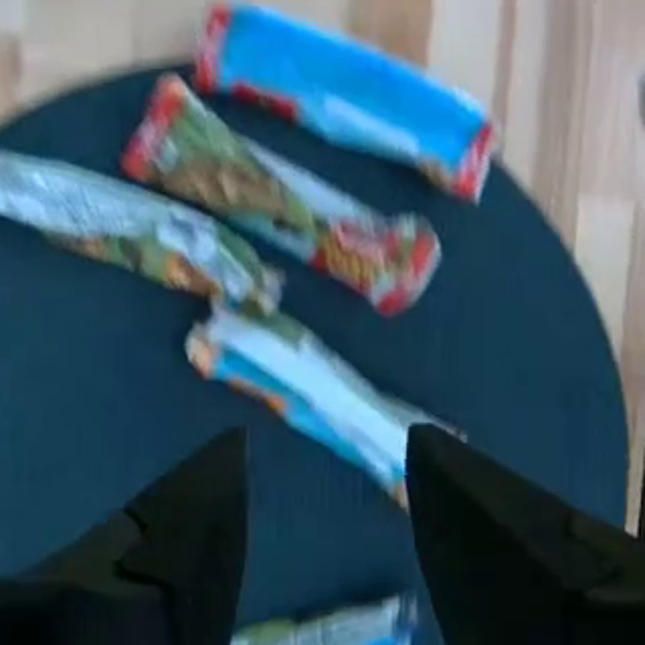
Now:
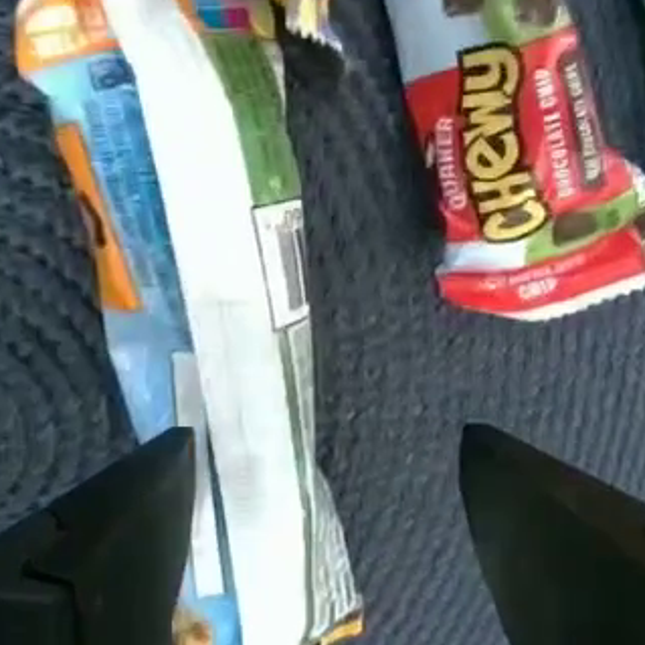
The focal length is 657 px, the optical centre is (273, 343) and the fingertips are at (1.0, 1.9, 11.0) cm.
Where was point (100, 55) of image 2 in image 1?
[221, 354]
